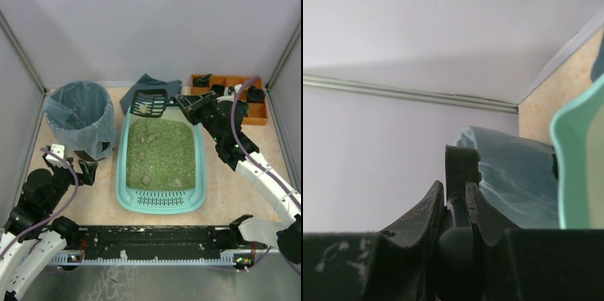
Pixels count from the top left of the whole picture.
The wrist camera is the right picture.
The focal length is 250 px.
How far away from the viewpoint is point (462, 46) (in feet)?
2.191

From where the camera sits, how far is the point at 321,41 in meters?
0.670

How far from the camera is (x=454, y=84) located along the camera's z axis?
0.856 m

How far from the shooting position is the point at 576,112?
35.7 cm

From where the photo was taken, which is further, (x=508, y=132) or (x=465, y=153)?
(x=508, y=132)

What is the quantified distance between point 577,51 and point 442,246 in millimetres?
668

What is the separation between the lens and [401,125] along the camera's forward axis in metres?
0.866

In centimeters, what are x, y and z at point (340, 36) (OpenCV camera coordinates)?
(-29.2, -29.6, 64.8)

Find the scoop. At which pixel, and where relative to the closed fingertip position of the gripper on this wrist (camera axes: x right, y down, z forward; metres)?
[462, 170], offset (0.004, -0.006, 0.032)

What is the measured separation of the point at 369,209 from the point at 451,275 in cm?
76.2

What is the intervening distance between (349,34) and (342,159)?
1.224 feet

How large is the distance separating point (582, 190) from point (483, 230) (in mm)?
369

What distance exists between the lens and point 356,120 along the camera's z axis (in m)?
0.838

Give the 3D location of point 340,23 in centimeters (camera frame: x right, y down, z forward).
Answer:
(-27.2, -30.7, 60.3)

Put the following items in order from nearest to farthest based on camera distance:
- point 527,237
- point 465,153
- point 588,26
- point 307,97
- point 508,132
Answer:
point 527,237 → point 465,153 → point 588,26 → point 307,97 → point 508,132

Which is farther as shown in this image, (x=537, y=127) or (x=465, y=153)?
(x=537, y=127)

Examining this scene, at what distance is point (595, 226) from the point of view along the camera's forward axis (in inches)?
15.06

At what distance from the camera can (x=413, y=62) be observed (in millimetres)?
747
